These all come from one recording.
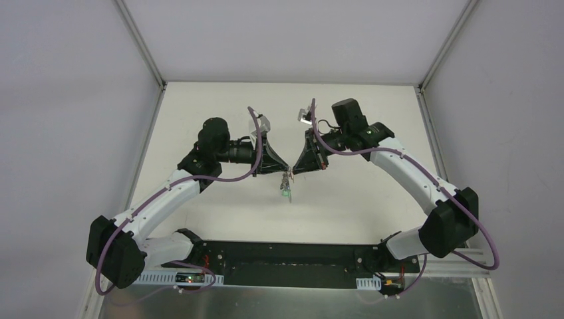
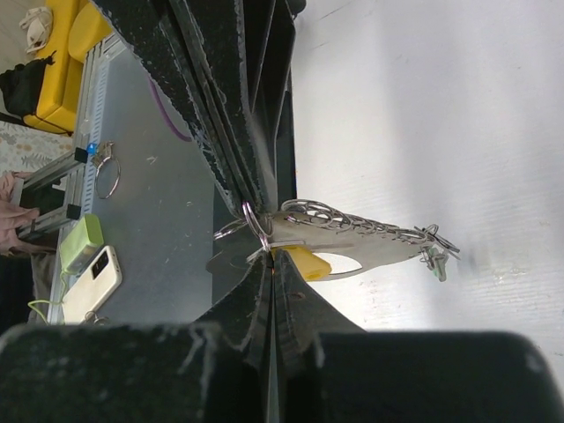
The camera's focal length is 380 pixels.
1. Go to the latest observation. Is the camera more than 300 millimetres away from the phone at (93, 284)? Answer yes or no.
Yes.
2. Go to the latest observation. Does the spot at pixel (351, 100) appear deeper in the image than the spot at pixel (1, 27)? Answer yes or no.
No.
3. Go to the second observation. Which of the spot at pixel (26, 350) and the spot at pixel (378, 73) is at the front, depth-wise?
spot at pixel (26, 350)
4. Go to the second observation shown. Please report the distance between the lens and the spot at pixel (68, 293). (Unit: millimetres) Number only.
684
